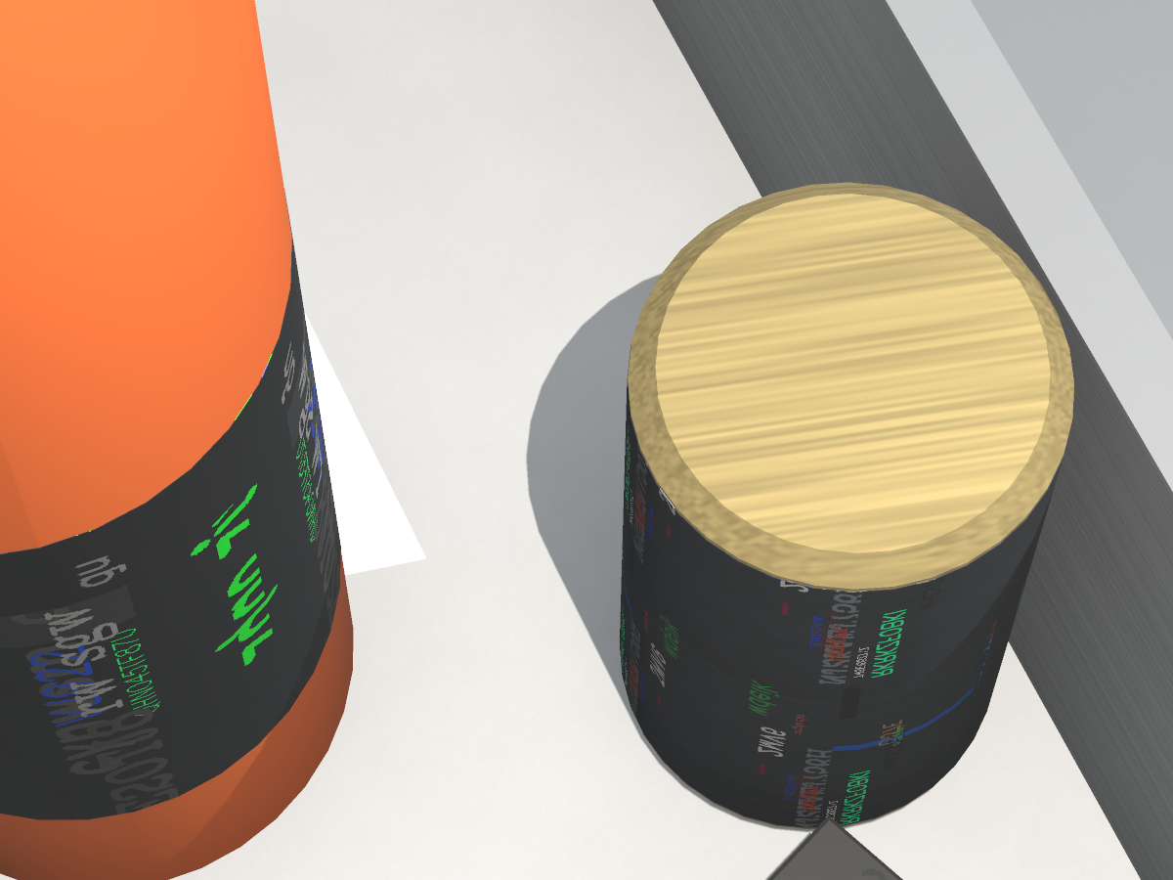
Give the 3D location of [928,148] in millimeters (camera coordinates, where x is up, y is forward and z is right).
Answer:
(46, 587, 54)

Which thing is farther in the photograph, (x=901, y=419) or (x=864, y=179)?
(x=864, y=179)

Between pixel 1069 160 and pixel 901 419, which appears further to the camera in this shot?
pixel 1069 160

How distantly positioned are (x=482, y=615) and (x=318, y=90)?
0.363 ft

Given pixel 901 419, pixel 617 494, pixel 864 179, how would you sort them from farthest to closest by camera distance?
pixel 617 494 → pixel 864 179 → pixel 901 419

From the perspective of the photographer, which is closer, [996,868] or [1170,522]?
[1170,522]

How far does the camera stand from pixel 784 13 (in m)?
0.632

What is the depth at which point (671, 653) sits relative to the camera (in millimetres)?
598

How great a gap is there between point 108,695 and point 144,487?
67mm

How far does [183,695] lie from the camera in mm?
572

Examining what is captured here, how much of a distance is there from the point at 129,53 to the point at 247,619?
15.5 centimetres

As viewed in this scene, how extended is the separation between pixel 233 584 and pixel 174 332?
0.087 meters

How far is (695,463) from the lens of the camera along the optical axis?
1.781 ft

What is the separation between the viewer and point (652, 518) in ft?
1.840

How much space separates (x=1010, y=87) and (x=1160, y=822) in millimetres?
130

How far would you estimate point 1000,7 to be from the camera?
2.330 ft

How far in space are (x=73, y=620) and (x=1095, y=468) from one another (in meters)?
0.159

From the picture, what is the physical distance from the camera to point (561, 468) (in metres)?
0.675

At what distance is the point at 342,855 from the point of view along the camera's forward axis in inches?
25.44

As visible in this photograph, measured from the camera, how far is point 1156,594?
1.872 ft

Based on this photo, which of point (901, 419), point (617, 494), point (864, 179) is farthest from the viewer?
point (617, 494)

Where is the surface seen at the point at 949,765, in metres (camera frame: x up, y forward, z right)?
(-0.056, 0.643, 0.062)

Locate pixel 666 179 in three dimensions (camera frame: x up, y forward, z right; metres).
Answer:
(0.049, 0.699, 0.015)
